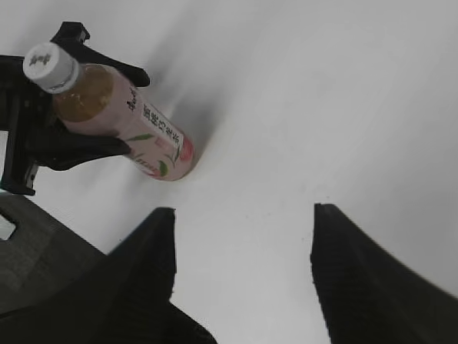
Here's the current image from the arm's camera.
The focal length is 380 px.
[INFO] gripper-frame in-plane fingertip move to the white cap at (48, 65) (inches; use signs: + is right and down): -5.0, -0.9
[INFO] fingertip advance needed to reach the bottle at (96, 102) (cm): 18.2
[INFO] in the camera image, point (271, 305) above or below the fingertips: below
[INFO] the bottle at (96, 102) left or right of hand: left
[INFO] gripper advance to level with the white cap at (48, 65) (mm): 159
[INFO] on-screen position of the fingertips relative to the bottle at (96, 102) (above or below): below
